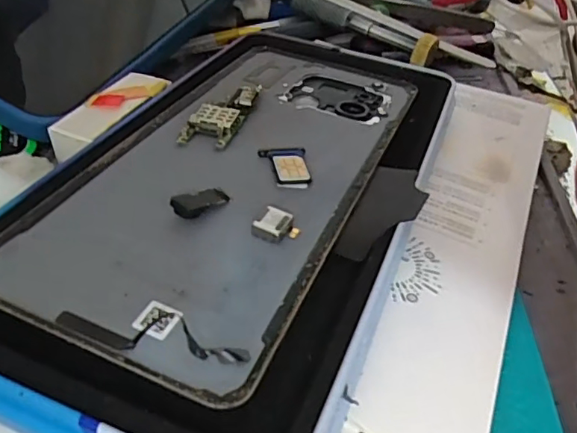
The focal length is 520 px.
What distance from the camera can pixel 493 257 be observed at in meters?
0.156

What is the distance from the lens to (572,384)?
136 mm

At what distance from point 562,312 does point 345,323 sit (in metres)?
0.082

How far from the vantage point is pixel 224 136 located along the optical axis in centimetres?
16.8

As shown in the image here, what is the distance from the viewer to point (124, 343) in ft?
0.352

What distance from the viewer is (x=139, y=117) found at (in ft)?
0.567

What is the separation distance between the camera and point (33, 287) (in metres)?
0.117

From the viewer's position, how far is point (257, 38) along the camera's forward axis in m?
0.233

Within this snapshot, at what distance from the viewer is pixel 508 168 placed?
19.5cm

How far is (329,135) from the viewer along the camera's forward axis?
17.8 centimetres

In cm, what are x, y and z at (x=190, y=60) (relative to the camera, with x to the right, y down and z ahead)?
(-4.8, -7.7, 25.6)

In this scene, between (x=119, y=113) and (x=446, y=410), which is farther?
(x=119, y=113)

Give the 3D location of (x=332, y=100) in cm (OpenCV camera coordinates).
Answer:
(1.7, -4.6, 20.4)

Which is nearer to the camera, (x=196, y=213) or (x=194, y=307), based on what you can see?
(x=194, y=307)

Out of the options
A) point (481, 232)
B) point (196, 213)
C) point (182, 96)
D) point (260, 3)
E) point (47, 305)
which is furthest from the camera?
point (260, 3)

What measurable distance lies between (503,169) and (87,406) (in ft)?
0.535

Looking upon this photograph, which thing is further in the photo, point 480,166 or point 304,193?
point 480,166

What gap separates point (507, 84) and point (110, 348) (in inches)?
10.03

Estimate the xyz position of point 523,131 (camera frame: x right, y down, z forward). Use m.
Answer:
(0.099, -0.036, 0.219)

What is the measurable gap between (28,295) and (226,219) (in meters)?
0.050

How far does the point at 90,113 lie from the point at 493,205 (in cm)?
13.9

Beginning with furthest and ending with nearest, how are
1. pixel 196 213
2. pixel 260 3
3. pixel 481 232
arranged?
1. pixel 260 3
2. pixel 481 232
3. pixel 196 213

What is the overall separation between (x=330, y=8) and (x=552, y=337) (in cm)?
20.5
